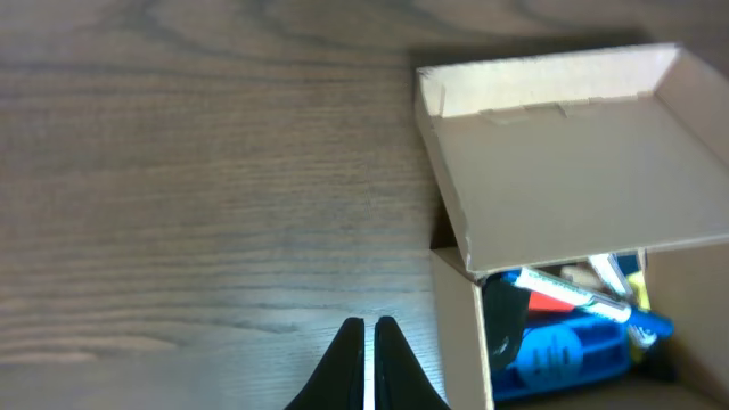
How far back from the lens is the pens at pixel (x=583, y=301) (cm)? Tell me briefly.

Depth: 26.1 centimeters.

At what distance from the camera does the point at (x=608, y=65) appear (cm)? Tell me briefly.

The point at (x=608, y=65) sits about 26.9 centimeters away.

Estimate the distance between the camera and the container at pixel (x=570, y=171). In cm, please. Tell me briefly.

24.8 centimeters from the camera.

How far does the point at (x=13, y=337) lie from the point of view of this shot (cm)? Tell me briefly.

I'd estimate 27.8 centimeters.

